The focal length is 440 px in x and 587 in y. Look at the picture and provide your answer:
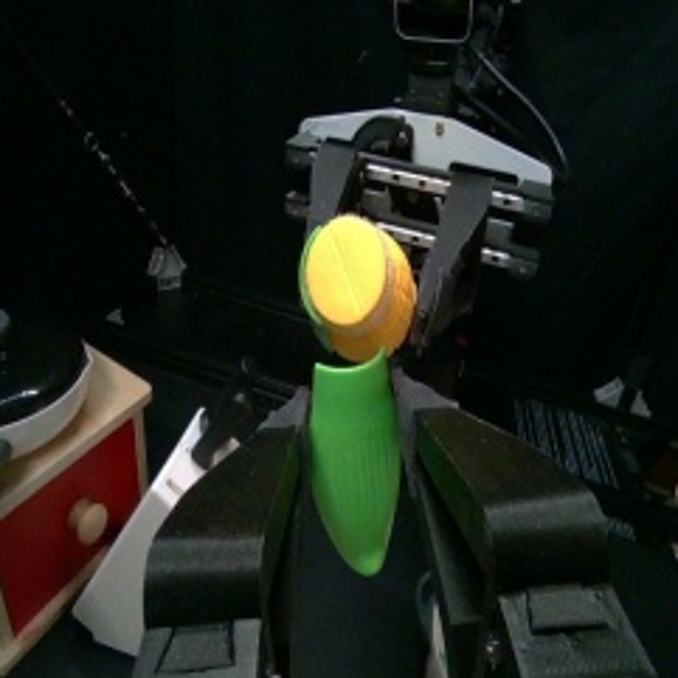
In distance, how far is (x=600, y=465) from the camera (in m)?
0.533

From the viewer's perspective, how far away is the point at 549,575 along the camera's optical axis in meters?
0.071

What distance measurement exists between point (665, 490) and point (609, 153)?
1.061 ft

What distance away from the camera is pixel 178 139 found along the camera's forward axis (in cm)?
70.9

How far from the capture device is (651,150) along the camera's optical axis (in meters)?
0.482

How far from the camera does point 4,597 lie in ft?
1.011

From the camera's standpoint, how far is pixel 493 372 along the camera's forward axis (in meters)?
0.621

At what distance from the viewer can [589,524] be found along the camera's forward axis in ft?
0.235

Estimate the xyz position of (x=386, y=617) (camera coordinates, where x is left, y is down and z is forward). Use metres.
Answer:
(-0.041, 0.179, 0.376)

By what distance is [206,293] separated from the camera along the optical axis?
732mm

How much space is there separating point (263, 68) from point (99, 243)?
300 millimetres

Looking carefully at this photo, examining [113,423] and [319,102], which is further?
[319,102]

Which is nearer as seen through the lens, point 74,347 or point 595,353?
point 74,347

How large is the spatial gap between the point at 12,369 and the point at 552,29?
56.2 cm

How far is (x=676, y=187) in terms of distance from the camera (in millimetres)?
484

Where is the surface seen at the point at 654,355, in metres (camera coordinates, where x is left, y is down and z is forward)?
(-0.396, 0.016, 0.545)

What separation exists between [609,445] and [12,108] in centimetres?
77.8

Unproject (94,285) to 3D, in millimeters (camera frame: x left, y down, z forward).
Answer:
(353, -58, 636)

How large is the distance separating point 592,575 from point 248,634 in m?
0.056

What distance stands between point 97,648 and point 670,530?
56.2cm

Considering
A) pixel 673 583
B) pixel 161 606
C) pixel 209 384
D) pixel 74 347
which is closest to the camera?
pixel 161 606

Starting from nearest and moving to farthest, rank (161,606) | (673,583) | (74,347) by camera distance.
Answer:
(161,606) < (74,347) < (673,583)

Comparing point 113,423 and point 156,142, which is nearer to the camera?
point 113,423
